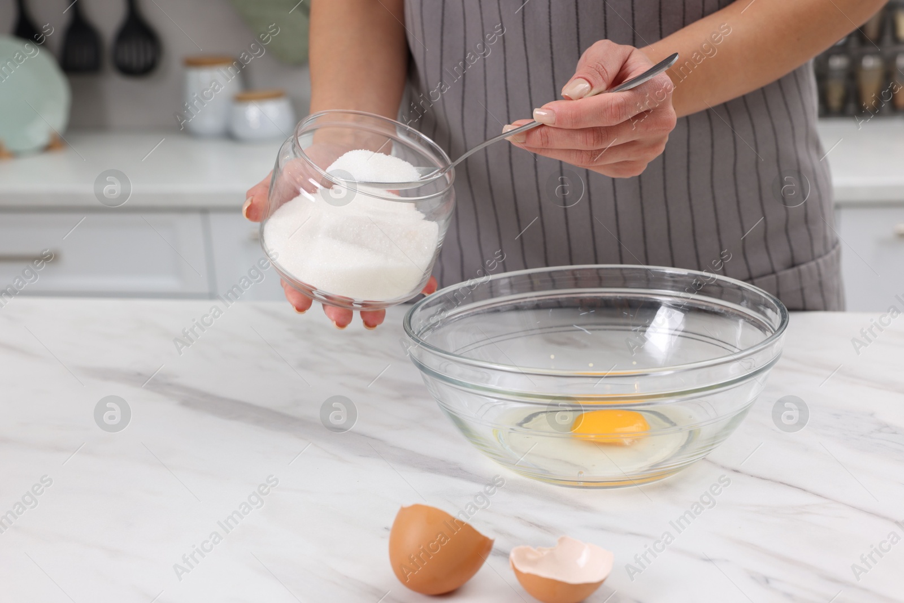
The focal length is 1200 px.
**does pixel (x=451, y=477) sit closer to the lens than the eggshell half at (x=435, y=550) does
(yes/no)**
No

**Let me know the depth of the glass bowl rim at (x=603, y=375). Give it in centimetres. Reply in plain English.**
Roughly 63.2 cm from the viewpoint.

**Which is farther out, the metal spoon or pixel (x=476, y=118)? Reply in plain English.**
Pixel (x=476, y=118) is farther.

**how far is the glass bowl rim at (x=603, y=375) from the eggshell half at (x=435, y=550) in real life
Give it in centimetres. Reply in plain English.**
Straight line: 12.6 cm.

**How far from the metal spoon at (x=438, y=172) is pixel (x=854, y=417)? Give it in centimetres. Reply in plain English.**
Close to 30.3 cm.

